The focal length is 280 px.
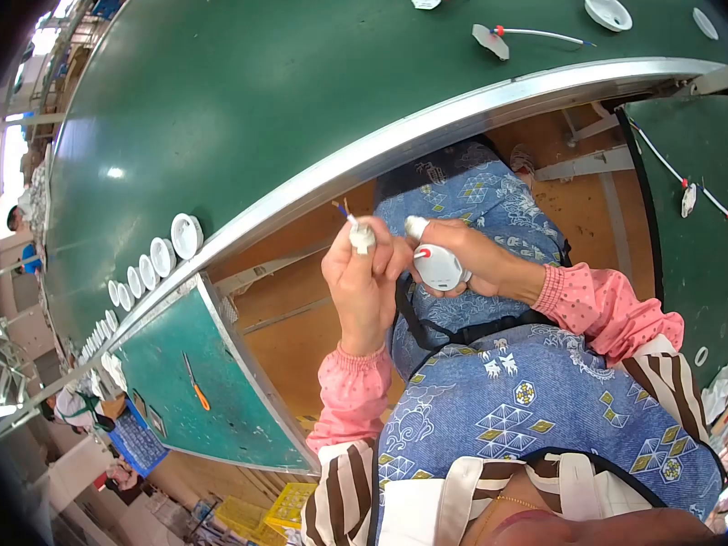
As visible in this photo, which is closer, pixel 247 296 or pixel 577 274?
pixel 577 274

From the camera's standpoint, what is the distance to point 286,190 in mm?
322

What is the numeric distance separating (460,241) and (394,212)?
251mm

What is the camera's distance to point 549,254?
0.36m

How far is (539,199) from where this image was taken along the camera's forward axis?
0.83 metres

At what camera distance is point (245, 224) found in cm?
34.4

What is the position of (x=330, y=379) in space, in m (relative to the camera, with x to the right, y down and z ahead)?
(-0.041, 0.123, 0.307)

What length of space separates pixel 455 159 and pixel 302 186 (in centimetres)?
34.2

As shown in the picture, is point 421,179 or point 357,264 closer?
point 357,264

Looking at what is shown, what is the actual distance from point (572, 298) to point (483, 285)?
10.6 centimetres

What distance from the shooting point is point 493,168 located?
1.509ft

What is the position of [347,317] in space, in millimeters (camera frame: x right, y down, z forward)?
(-16, 43, 266)

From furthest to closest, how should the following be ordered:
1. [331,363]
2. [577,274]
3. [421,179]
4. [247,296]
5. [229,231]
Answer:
[247,296] → [421,179] → [229,231] → [331,363] → [577,274]

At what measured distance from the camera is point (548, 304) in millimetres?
264

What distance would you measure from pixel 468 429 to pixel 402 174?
0.44 meters

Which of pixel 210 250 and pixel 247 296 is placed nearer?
pixel 210 250

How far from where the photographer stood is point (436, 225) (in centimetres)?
28.1

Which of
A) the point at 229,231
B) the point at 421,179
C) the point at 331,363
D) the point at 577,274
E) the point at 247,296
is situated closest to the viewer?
the point at 577,274

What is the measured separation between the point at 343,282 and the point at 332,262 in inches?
1.01

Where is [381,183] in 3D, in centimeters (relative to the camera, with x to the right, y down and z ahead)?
(3.1, -16.9, 51.2)

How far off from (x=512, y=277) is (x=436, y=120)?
181 mm

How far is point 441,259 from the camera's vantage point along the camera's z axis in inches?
11.31

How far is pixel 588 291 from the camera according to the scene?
0.23 m
